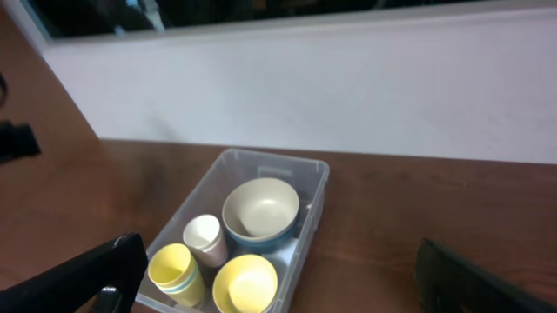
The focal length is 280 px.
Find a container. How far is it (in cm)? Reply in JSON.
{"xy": [240, 165], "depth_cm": 72.7}
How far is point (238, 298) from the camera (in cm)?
54.0
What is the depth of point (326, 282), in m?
0.566
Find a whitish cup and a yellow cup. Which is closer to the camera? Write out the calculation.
Whitish cup: pixel (204, 236), depth: about 57.6 cm
Yellow cup: pixel (172, 270), depth: about 51.8 cm
Depths: 51.8 < 57.6
Answer: yellow cup
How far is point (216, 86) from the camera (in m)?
0.825
